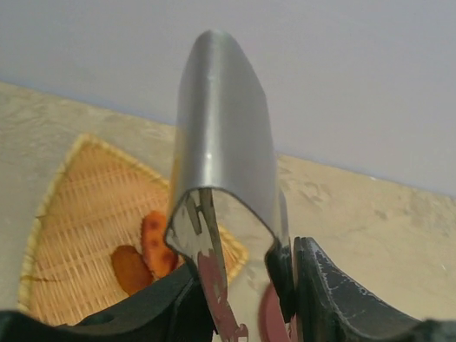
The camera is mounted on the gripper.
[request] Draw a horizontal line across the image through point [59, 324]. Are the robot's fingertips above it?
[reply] yep
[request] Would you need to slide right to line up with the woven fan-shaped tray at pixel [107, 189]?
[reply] nope
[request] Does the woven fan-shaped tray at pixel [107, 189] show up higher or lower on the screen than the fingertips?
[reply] higher
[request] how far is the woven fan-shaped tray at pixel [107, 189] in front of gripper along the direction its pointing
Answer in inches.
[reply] 7.4 in
